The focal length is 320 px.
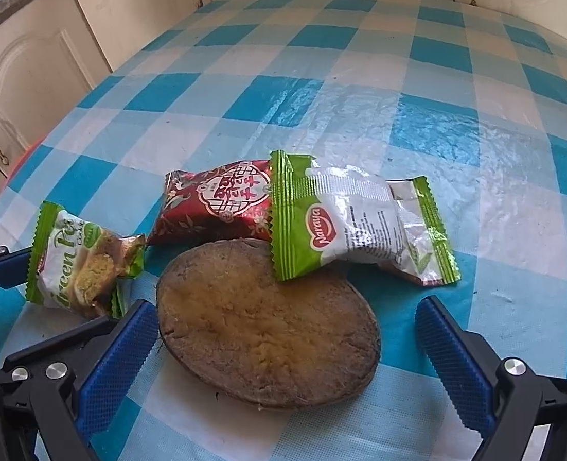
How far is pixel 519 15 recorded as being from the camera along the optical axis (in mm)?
261

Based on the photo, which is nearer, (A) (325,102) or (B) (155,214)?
(B) (155,214)

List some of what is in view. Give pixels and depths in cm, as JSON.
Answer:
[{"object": "blue-and-white checked cloth", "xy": [466, 88], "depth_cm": 18.9}, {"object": "red wrapper", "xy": [214, 207], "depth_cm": 13.6}, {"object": "brown round cake-like disc", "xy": [265, 325], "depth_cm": 10.7}]

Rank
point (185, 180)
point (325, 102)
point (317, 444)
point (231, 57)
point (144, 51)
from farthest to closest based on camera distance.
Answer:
point (144, 51)
point (231, 57)
point (325, 102)
point (185, 180)
point (317, 444)

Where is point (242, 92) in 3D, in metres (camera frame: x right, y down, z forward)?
(-0.031, -0.101, 0.218)

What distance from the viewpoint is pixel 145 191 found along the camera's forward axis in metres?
0.177

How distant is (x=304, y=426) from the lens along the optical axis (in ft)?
0.326

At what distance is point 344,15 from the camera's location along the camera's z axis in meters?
0.284

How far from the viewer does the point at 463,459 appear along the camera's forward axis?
79 mm

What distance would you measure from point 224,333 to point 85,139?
0.730ft

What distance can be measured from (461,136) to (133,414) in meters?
0.224

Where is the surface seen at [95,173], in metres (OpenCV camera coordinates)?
(-0.135, -0.039, 0.197)

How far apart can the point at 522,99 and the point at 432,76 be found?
0.077 meters

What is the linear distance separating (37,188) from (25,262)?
0.114 metres

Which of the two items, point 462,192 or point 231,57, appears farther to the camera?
point 231,57

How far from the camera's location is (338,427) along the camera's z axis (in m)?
0.097

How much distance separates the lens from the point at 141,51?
32.2 centimetres

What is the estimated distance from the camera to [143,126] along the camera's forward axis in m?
0.217
